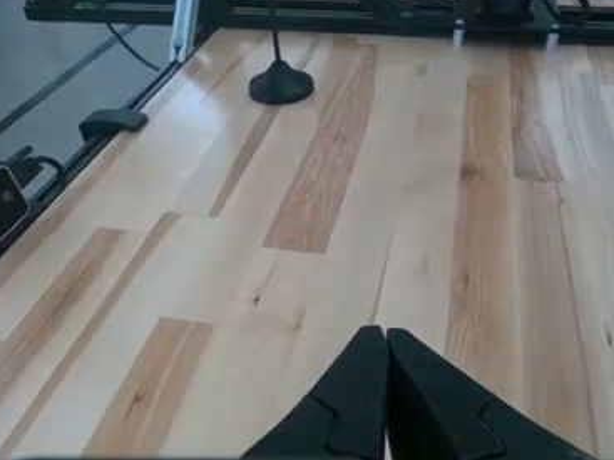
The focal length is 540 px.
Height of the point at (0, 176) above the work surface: 42 millimetres
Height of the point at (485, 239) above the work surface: 0 millimetres
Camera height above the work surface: 253 millimetres
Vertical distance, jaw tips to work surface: 164 millimetres
